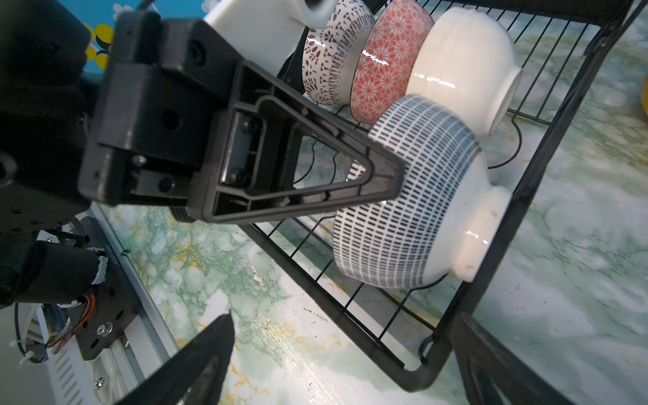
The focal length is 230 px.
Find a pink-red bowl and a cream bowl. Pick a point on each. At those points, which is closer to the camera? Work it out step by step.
Pink-red bowl: at (385, 62), depth ~ 19.5 cm
Cream bowl: at (463, 66), depth ~ 16.7 cm
Depths: 16.7 < 19.5
Closer: cream bowl
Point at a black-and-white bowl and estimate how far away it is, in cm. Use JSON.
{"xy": [326, 59], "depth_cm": 23.3}
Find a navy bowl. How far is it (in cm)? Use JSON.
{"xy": [414, 196], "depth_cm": 10.1}
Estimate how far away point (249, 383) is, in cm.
21.3
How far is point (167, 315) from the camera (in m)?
0.261
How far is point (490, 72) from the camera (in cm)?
16.8
